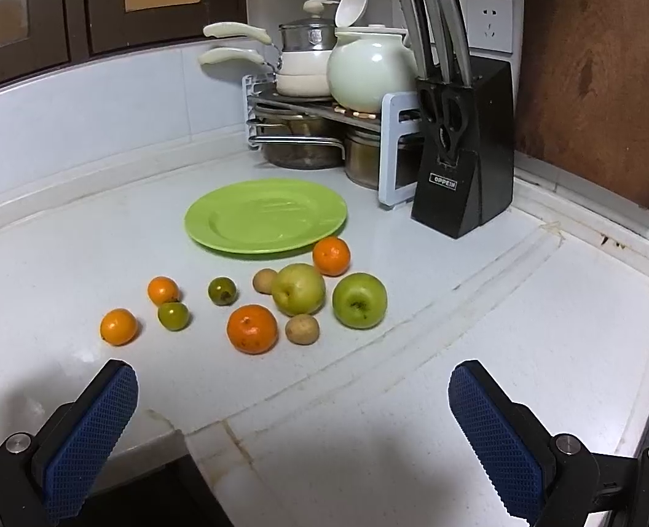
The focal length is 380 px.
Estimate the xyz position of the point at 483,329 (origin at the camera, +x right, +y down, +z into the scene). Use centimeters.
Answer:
(15.5, 6.4, 34.0)

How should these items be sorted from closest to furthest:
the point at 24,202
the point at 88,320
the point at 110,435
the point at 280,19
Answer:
the point at 110,435 < the point at 88,320 < the point at 24,202 < the point at 280,19

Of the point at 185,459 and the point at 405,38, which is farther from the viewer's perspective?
the point at 405,38

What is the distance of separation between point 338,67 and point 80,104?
0.471 m

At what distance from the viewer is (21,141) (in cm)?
49.8

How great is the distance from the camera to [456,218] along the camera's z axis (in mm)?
468

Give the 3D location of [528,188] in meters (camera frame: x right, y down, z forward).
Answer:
(0.329, -0.116, 0.535)

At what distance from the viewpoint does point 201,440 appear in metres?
0.242

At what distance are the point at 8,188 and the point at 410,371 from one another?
0.729m

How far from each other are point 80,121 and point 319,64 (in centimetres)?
45.2

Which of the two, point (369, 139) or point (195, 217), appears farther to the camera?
point (369, 139)

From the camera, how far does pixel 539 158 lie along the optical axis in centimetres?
48.4

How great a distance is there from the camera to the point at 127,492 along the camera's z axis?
0.225 metres

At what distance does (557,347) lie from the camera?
313 mm

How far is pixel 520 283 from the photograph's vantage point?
1.309 ft

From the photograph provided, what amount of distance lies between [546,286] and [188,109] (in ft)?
2.293

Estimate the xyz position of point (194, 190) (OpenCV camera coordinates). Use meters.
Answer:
(-0.223, -0.125, 0.618)

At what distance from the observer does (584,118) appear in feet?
1.311

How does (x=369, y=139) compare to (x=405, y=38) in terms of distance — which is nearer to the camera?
(x=405, y=38)

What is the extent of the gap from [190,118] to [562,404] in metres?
0.769

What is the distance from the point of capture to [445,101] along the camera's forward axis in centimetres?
38.2

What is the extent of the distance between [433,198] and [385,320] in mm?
210

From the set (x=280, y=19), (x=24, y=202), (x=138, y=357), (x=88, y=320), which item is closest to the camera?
(x=138, y=357)
